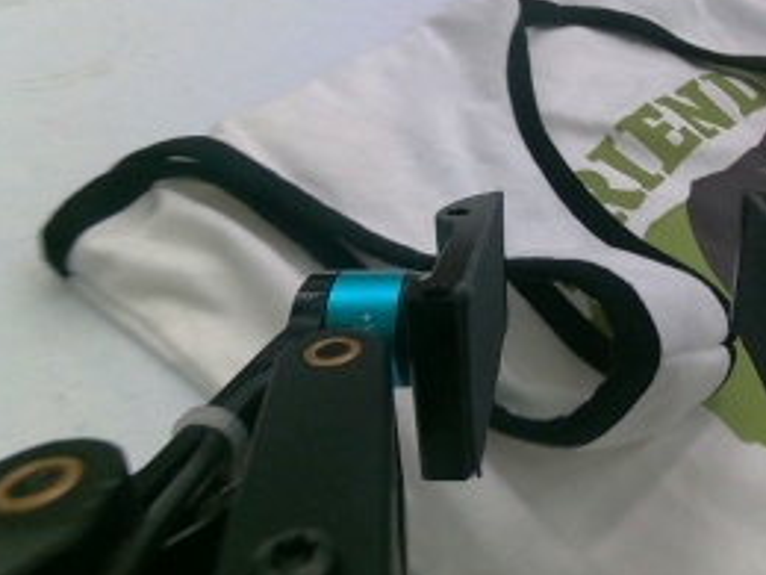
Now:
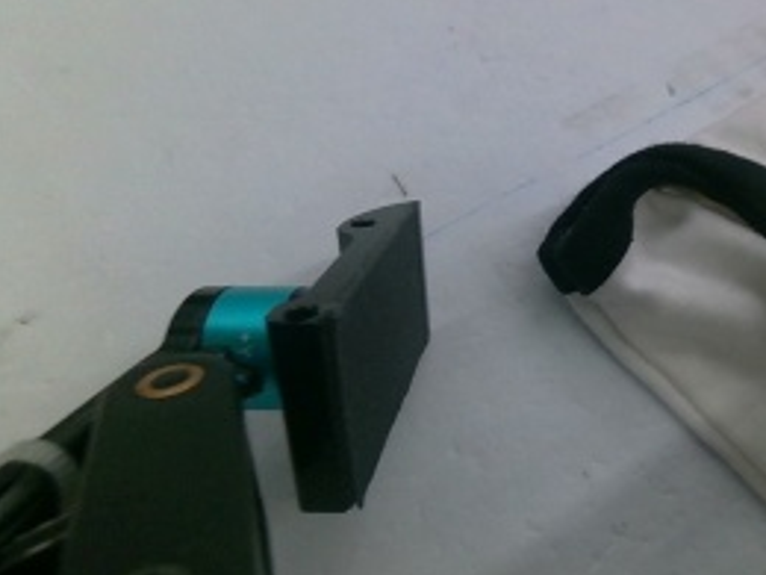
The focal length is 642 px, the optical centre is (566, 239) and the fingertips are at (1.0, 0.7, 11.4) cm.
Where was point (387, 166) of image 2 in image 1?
out of view
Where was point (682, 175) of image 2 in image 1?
[178, 167]
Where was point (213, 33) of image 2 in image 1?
out of view
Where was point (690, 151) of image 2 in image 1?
[185, 145]
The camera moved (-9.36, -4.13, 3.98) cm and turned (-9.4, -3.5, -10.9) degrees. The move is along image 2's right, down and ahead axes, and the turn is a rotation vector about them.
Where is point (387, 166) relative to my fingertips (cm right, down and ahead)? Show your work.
Same point in image 1: out of view, so can't triangulate
Estimated depth ≈ 12.1 cm
Right of the camera = (x - centre x) · depth / focal length = (387 - 566) · 12.1 / 642 = -3.4 cm
Down from the camera = (y - centre y) · depth / focal length = (166 - 239) · 12.1 / 642 = -1.4 cm
Offset = (right, down, depth) - fingertips = (-3.4, -1.4, 12.1) - (1.0, 0.7, 11.4) = (-4.4, -2.1, 0.7) cm
If I closed now, would that point be between the fingertips? maybe
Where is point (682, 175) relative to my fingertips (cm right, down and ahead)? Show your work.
Same point in image 1: (178, 167)
Lens distortion: small
With the camera's turn undone = (178, 167) rotated by (9.4, 3.5, 10.9) degrees = (245, -8)
Shift in x = 245 - 682 = -437 px
Pixels from centre = 245 - 566 = -321 px
Depth = (focal length · move right - pixels from centre · move ahead) / shift = (642 · (-9.36) - (-321) · 3.98) / (-437) = (-6009.12 - (-1277.58)) / (-437) = -4731.54 / (-437) = 10.8 cm
Right of the camera = (x - centre x) · depth / focal length = (682 - 566) · 10.8 / 642 = 2.0 cm
Down from the camera = (y - centre y) · depth / focal length = (175 - 239) · 10.8 / 642 = -1.1 cm
Offset = (right, down, depth) - fingertips = (2.0, -1.1, 10.8) - (1.0, 0.7, 11.4) = (1.0, -1.8, -0.6) cm
If I closed now, would that point be between the fingertips? no
